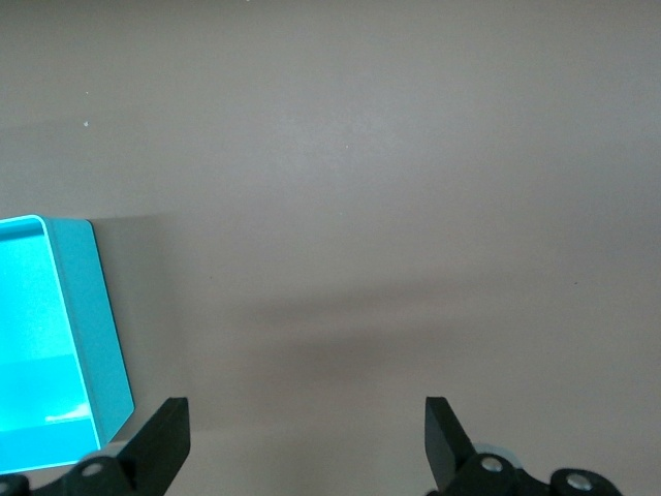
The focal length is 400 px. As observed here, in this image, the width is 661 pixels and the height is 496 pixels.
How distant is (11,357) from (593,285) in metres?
0.85

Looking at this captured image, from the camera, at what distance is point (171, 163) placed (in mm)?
558

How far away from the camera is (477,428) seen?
586mm

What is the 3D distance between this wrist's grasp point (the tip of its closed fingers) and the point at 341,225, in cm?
40.8

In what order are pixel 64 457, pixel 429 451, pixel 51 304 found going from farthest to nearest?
pixel 51 304, pixel 64 457, pixel 429 451

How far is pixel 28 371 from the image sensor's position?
1.948 feet

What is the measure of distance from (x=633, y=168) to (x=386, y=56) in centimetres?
36.6

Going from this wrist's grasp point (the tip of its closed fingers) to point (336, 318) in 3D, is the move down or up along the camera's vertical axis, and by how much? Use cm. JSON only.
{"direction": "down", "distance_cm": 3.3}

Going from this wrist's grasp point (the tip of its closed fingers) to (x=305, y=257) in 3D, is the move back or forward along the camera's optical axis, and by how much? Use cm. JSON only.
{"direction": "forward", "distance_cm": 40.2}

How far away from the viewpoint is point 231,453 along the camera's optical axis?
1.984 ft

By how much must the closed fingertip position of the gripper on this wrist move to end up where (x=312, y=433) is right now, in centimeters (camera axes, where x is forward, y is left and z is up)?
(43.2, 2.2, -20.8)

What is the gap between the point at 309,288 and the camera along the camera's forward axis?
0.57m

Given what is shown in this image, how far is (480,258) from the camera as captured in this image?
55.8 centimetres

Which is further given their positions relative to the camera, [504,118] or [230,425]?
[230,425]

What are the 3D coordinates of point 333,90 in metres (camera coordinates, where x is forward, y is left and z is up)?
(0.539, 0.001, 0.219)

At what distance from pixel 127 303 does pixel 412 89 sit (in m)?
0.51

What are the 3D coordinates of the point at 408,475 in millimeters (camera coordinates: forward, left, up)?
(598, -113, -336)

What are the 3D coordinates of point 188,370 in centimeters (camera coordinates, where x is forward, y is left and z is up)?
(59.2, 21.6, -17.5)

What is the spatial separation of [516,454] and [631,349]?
0.22m

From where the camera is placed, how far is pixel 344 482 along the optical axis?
603 mm

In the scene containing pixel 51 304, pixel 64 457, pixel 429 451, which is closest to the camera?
pixel 429 451

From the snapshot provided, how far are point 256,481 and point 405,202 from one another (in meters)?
0.47

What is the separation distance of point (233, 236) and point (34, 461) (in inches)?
15.06

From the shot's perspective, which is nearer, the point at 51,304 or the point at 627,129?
the point at 627,129

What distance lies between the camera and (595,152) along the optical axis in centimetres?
53.6

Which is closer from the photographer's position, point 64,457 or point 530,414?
point 64,457

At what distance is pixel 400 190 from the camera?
551mm
